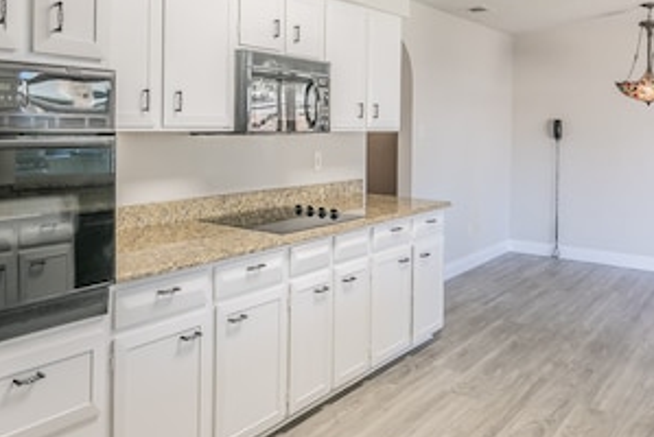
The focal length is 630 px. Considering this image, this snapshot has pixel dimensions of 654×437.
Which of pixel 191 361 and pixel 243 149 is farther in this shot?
pixel 243 149

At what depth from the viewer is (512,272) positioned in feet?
23.9

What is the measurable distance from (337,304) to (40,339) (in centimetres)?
195

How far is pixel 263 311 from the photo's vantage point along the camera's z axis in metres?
3.02

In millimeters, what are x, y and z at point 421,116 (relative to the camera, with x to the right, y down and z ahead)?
(819, -960, 6006)

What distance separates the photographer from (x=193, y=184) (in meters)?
3.42

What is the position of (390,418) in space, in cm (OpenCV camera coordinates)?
(29, 103, 366)

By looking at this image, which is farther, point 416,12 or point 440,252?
point 416,12

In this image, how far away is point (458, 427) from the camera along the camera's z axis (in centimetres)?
365

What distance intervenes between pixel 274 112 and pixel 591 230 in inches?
224

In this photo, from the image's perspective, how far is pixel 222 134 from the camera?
3.45m

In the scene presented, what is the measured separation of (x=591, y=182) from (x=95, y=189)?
6.97 meters

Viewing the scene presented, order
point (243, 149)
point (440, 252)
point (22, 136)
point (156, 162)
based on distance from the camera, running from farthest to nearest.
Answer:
point (440, 252) → point (243, 149) → point (156, 162) → point (22, 136)

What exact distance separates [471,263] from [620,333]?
1948mm

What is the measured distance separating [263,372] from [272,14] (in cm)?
186

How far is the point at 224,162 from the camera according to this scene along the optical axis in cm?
362

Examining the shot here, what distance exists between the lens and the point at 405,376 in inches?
167

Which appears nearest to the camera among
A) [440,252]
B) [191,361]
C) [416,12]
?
[191,361]

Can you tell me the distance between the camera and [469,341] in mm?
4998

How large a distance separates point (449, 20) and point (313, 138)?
2858 mm

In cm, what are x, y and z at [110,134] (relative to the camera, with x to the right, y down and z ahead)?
(-75, -29, 205)

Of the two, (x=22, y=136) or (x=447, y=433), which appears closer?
(x=22, y=136)

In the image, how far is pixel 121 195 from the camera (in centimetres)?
296
